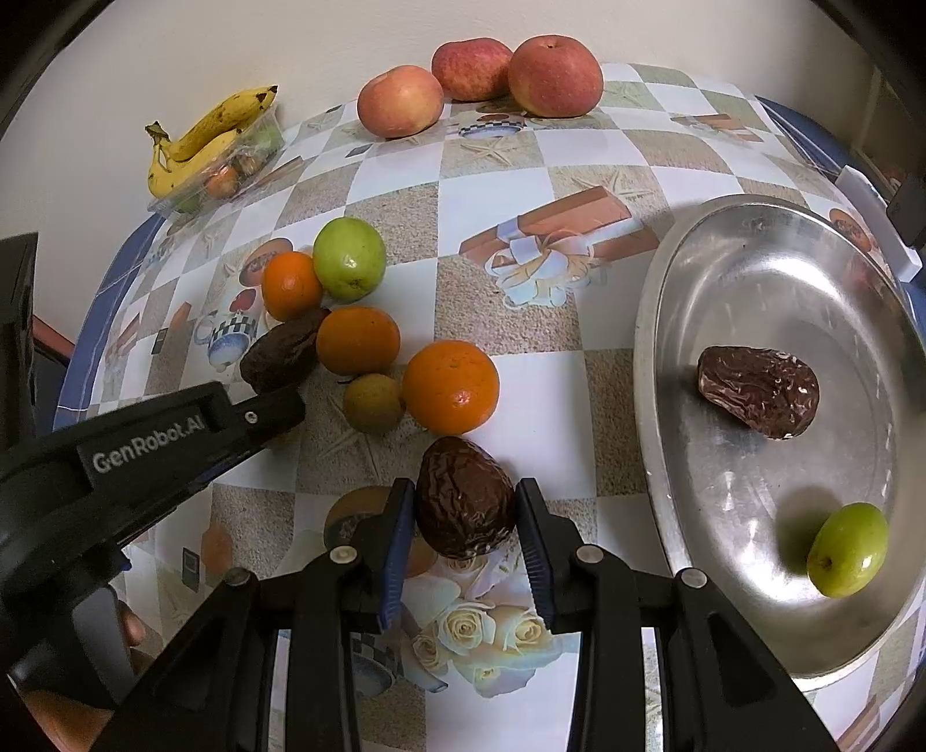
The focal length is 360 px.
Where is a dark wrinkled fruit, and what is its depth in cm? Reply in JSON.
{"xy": [464, 505], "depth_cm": 10.5}
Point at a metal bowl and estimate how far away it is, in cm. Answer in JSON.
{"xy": [753, 270], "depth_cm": 13.1}
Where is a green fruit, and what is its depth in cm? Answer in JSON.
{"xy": [348, 251], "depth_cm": 15.3}
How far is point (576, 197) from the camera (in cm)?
16.6
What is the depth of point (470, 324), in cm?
16.1
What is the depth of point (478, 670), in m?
0.109
